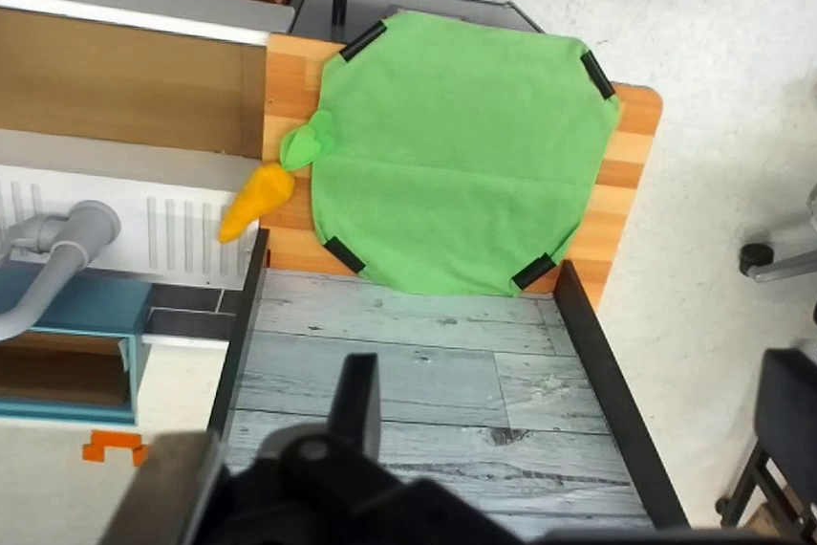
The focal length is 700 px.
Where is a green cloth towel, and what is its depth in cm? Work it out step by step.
Position in the image: (451, 141)
Endpoints: (291, 132), (593, 182)
Size in pixels = √((593 − 291)² + (182 − 132)²) = 306 px
True size ≈ 31.4 cm
Depth = focal length × true size / size in pixels = 700 × 31.4 / 306 = 71.8 cm
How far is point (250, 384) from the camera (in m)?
0.62
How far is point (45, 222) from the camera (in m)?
0.70
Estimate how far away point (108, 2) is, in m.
0.66
